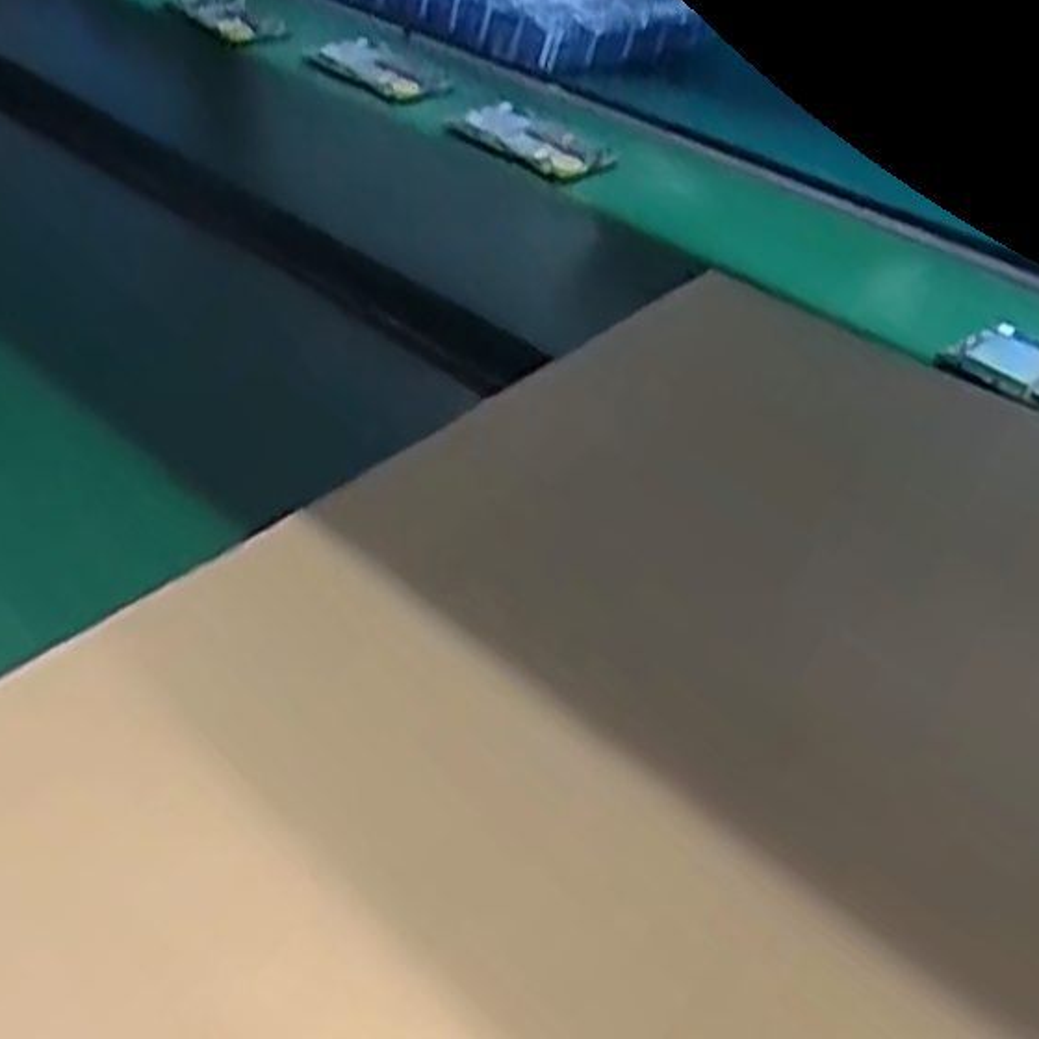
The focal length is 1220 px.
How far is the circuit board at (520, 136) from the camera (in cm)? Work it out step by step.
Edges: (467, 109), (600, 172)
Physical size ≈ 10.1 cm
Size in the image = √((600 − 467)² + (172 − 109)²) = 147 px
Depth = focal length × physical size ÷ size in the image = 1220 × 10.1 ÷ 147 = 83.8 cm
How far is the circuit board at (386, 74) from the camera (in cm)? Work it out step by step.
Edges: (305, 57), (449, 86)
Physical size ≈ 11.3 cm
Size in the image = √((449 − 305)² + (86 − 57)²) = 147 px
Depth = focal length × physical size ÷ size in the image = 1220 × 11.3 ÷ 147 = 93.8 cm
